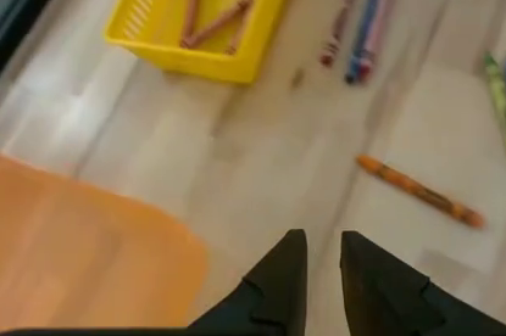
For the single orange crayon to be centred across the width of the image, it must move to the left.
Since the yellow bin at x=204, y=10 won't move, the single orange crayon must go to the left in the image to meet it.
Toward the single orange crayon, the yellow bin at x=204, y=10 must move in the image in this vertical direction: down.
